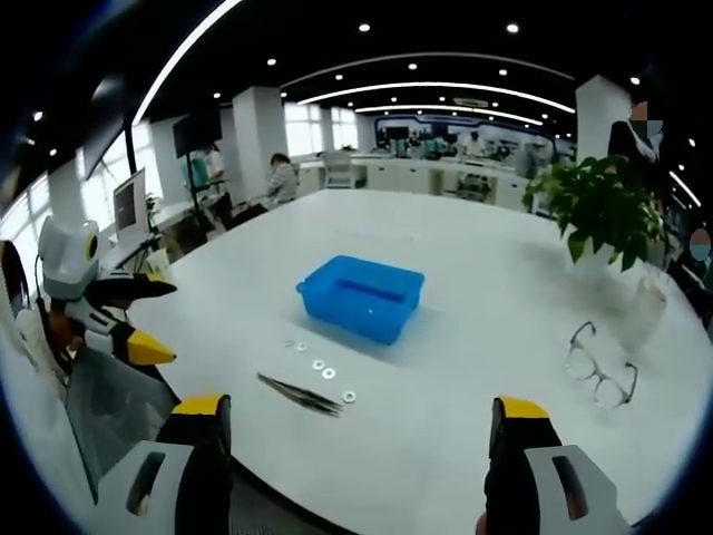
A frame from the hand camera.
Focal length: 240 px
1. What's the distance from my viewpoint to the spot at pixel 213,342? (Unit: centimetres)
32.4 cm
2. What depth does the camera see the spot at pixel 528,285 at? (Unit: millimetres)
397 mm
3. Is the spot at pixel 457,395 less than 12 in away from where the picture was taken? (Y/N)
Y
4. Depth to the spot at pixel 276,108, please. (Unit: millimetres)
3260 mm
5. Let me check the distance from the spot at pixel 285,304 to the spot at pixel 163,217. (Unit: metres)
2.206 m
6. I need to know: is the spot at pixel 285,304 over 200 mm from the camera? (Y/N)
Y
